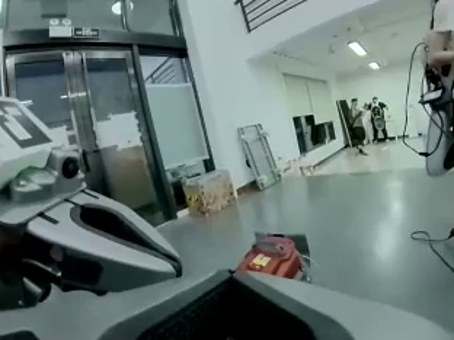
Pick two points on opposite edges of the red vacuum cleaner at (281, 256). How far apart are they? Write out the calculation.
Actual span ~ 21.8 cm
Opposite edges: (248, 251), (301, 260)
Span in the image = sqrt((301 - 248)**2 + (260 - 251)**2) = 54 px
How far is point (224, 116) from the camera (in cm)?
352.1
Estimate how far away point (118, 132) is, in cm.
260.9
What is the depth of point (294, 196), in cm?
292.1
